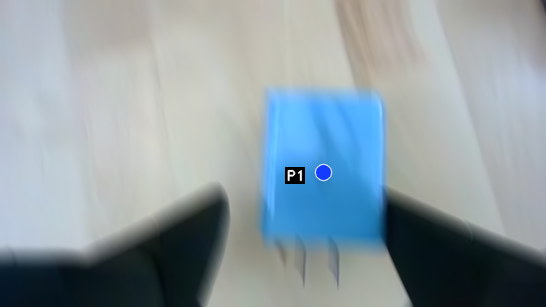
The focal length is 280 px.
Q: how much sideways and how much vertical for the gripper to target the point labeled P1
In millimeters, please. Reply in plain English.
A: 7 mm right and 17 mm up, roughly.
